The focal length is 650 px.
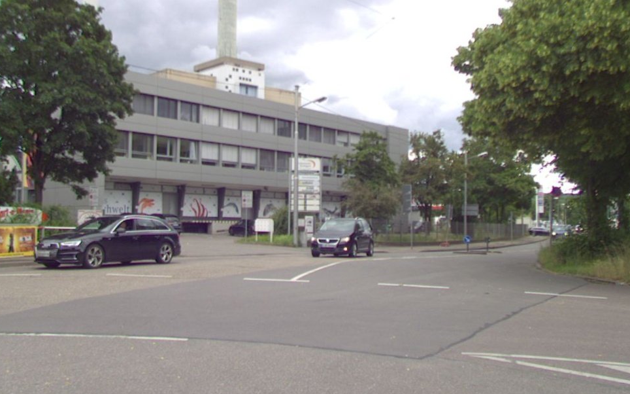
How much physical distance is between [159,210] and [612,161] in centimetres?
3860

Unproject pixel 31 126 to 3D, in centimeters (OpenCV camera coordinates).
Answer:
(-1059, -255, 2341)

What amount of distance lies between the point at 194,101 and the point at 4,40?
107 ft

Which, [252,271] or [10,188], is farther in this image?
[10,188]

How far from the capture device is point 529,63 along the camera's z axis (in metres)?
16.6

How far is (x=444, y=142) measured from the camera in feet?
197

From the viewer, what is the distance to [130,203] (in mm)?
53231

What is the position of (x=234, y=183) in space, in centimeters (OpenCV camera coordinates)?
(-736, -122, 5884)

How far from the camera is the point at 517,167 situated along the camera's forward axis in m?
76.2

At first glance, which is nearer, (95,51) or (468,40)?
(95,51)

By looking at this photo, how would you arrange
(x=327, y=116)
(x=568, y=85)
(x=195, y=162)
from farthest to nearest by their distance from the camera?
(x=327, y=116)
(x=195, y=162)
(x=568, y=85)

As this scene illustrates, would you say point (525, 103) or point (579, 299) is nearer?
point (579, 299)

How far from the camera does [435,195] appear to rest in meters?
58.1

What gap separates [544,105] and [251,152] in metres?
46.0

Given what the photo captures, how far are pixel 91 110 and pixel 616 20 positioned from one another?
17.3m

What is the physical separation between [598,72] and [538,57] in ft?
4.77

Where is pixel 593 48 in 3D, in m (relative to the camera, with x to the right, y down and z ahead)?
(6.46, -3.38, 15.91)

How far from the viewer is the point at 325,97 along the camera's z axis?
37.1 metres

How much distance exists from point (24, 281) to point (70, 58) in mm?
12668

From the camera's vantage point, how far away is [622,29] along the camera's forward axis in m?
15.5

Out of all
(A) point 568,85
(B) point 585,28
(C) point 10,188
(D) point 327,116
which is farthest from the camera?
(D) point 327,116

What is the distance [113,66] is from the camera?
2586 cm

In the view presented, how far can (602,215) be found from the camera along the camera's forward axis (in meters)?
26.9
